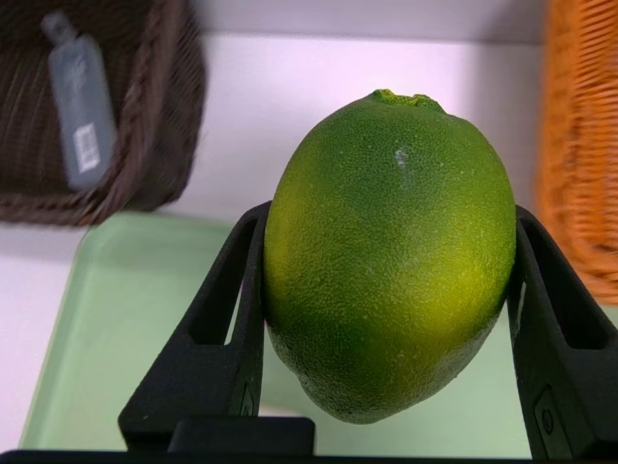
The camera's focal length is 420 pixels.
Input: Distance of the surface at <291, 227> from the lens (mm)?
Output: 96mm.
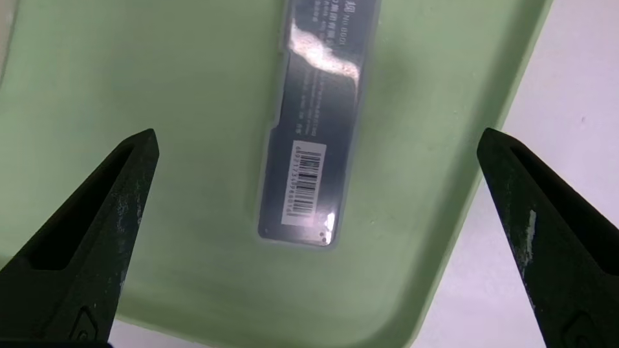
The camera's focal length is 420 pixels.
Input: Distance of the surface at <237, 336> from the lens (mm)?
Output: 192mm.
